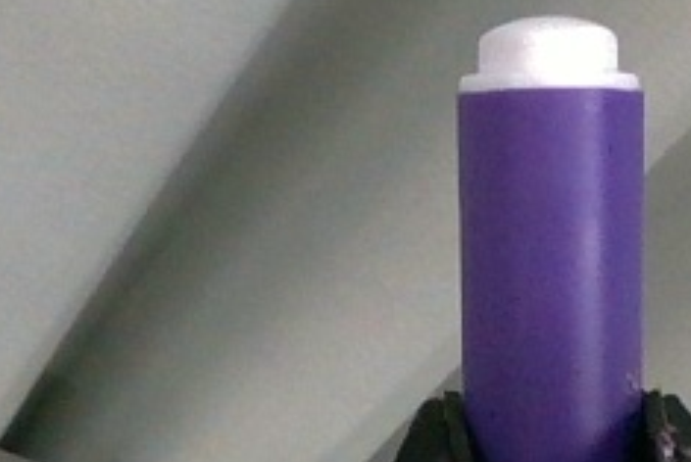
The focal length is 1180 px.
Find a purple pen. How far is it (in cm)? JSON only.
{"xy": [551, 119], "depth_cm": 8.9}
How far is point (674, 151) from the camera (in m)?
0.439
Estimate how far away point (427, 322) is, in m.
0.405
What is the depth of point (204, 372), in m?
0.441
